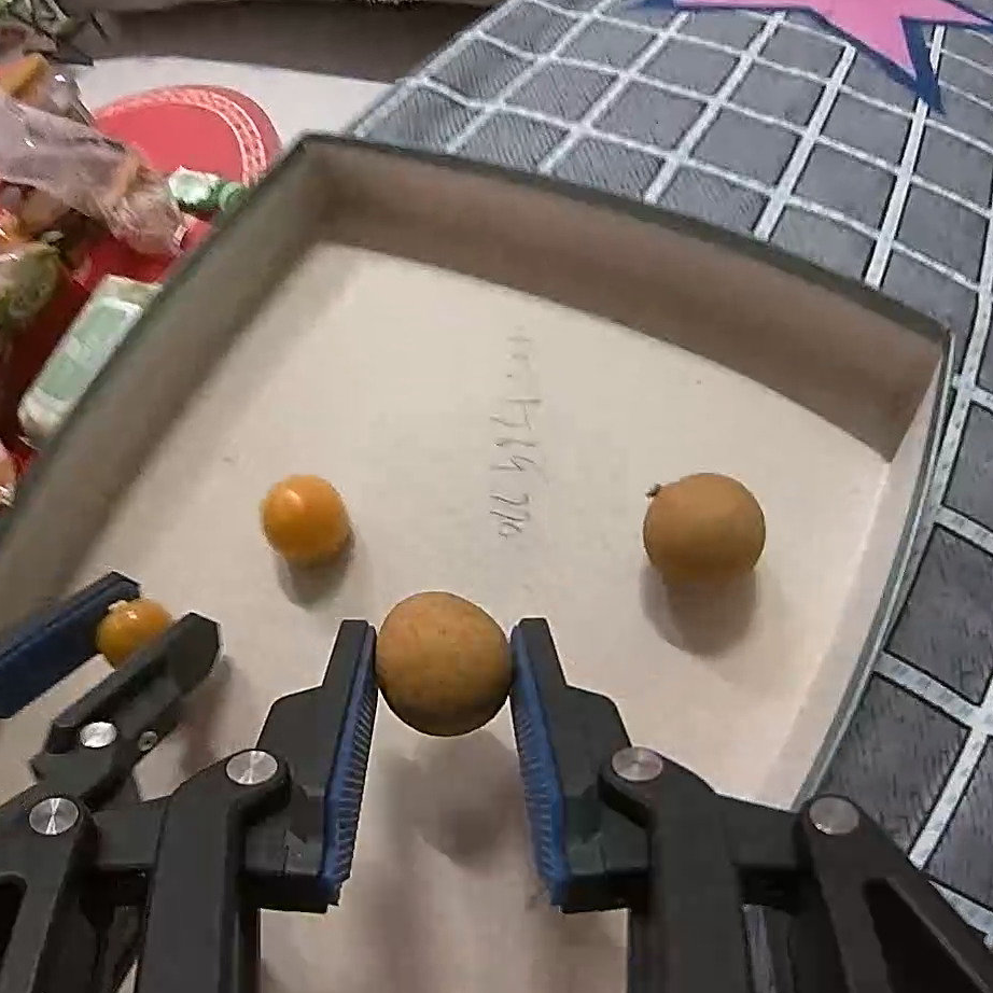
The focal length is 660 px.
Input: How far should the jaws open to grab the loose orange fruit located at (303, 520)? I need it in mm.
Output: ~22 mm
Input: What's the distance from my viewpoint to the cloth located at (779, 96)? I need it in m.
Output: ~0.205 m
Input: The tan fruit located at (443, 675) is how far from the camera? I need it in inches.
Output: ~4.1 in
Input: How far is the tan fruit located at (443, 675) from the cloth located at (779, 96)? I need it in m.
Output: ~0.247 m
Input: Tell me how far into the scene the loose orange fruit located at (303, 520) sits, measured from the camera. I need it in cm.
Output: ~15.6 cm
